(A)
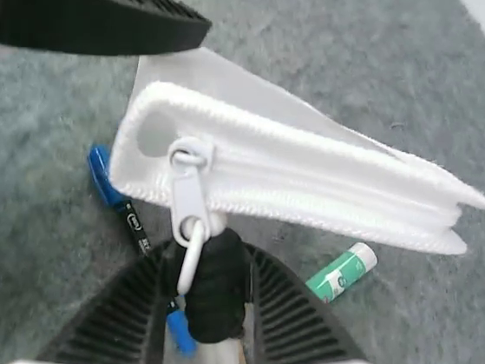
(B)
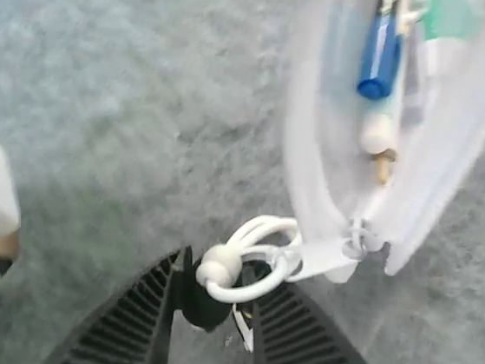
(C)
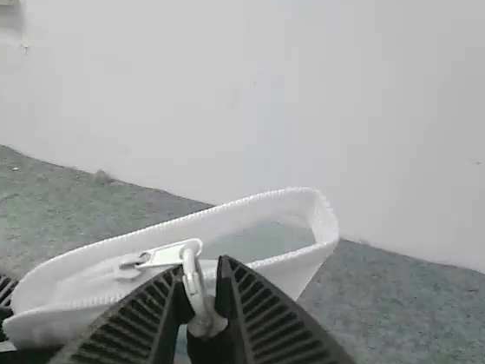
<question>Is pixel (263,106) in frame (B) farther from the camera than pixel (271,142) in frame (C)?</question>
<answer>No.</answer>
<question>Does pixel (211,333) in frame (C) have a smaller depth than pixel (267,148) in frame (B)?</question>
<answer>Yes.</answer>
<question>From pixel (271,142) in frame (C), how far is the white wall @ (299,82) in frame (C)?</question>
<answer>Approx. 7.8 centimeters.</answer>
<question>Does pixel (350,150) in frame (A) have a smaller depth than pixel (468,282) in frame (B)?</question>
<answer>Yes.</answer>
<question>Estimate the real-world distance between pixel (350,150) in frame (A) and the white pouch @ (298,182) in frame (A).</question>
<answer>Approx. 1.9 centimeters.</answer>
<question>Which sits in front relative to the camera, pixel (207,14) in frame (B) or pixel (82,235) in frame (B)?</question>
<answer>Pixel (82,235) in frame (B).</answer>
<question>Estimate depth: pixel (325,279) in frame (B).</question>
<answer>Approx. 20.4 centimeters.</answer>
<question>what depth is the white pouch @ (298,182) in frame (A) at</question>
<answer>Approx. 12.9 centimeters.</answer>
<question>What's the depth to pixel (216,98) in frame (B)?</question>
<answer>Approx. 22.9 centimeters.</answer>
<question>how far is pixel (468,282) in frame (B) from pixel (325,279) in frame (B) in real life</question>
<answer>Approx. 8.2 centimeters.</answer>
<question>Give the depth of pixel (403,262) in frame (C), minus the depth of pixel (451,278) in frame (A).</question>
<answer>16.2 centimeters.</answer>
